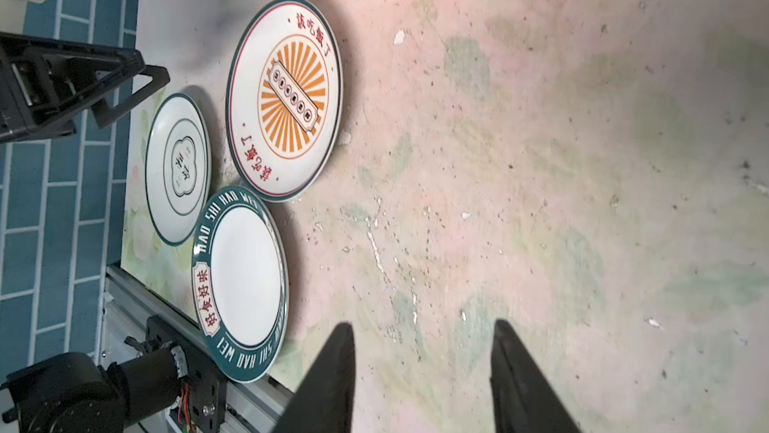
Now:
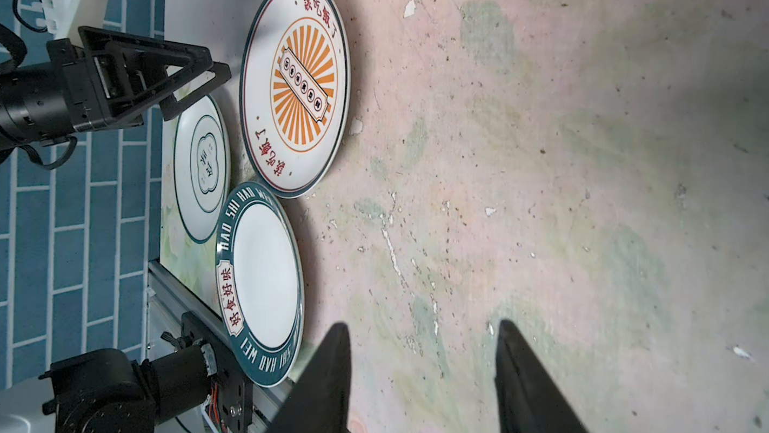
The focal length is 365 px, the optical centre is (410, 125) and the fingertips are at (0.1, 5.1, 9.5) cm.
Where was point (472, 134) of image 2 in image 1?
[451, 150]
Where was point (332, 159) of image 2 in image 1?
[322, 166]
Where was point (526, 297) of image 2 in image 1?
[494, 287]
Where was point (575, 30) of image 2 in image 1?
[539, 70]
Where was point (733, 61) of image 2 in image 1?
[652, 104]
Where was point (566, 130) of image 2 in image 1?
[529, 150]
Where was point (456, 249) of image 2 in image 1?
[435, 248]
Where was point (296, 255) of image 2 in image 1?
[281, 256]
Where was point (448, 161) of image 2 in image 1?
[430, 171]
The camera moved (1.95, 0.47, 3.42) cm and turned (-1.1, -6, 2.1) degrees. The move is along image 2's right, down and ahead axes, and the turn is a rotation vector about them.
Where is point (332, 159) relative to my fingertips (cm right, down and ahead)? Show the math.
Same point in image 1: (322, 166)
Lens distortion: small
With the camera's turn undone = (322, 166) rotated by (1.1, 6, -2.1) degrees = (363, 161)
Shift in x = 363 - 332 = 31 px
Pixels from centre = 363 - 410 = -47 px
Depth = (focal length * move right - pixels from centre * move ahead) / shift = (365 * 1.95 - (-47) * 3.42) / 31 = (711.75 - (-160.74)) / 31 = 872.49 / 31 = 28.1 cm
Right of the camera = (x - centre x) * depth / focal length = (332 - 410) * 28.1 / 365 = -6.0 cm
Down from the camera = (y - centre y) * depth / focal length = (159 - 125) * 28.1 / 365 = 2.6 cm
From the fingertips = (right, down, depth) - fingertips = (-6.0, 2.6, 28.1) - (0.1, 5.1, 9.5) = (-6.1, -2.5, 18.6) cm
Between the fingers? no
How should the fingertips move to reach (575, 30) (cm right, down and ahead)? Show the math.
Same point in image 1: (539, 70)
Lens distortion: small, but non-square pixels can throw off triangulation
Estimated depth ~ 18.1 cm
Right of the camera ~ 8.2 cm
Down from the camera ~ -4.4 cm
From the fingertips = (right, down, depth) - fingertips = (8.2, -4.4, 18.1) - (0.1, 5.1, 9.5) = (8.1, -9.5, 8.6) cm
Between the fingers? no
